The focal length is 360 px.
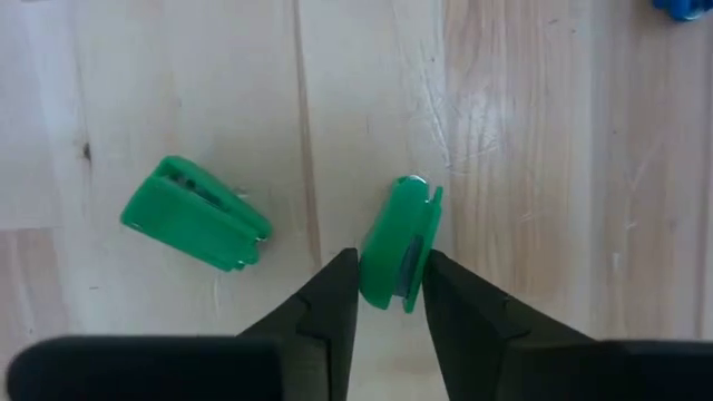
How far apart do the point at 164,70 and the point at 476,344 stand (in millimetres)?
120

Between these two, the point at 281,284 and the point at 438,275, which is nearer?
the point at 438,275

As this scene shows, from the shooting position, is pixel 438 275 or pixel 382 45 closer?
pixel 438 275

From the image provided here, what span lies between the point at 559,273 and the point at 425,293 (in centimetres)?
5.0

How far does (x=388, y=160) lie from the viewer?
116 millimetres

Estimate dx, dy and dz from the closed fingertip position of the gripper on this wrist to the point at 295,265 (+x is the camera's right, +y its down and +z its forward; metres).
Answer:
(-0.032, 0.003, 0.013)

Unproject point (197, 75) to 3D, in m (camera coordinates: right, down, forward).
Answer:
(-0.052, -0.041, 0.116)

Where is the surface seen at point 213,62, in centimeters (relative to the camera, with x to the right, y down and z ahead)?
(-4.7, -4.5, 11.5)

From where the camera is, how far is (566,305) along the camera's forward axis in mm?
118

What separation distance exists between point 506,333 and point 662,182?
9.0 cm

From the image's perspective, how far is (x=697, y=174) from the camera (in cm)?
11.0

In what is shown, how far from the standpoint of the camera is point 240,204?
115mm

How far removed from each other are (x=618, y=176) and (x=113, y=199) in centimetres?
16.6

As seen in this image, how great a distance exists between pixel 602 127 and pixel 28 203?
192 millimetres

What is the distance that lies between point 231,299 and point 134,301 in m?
0.036

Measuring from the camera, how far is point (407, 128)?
0.114 metres

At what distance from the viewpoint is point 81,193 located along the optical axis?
0.124 m

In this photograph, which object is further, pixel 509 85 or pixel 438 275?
pixel 509 85

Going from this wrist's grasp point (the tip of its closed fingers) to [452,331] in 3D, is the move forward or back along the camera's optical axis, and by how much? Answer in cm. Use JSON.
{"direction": "back", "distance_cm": 2.9}

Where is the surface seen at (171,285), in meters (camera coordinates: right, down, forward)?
(-0.066, 0.029, 0.126)

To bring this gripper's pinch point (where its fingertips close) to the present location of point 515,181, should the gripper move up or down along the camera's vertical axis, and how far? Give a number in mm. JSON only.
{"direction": "up", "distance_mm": 26}

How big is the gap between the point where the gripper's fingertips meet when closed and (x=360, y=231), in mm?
17

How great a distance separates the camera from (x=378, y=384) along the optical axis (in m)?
0.126

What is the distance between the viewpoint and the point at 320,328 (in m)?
0.061

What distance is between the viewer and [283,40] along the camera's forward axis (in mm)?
113
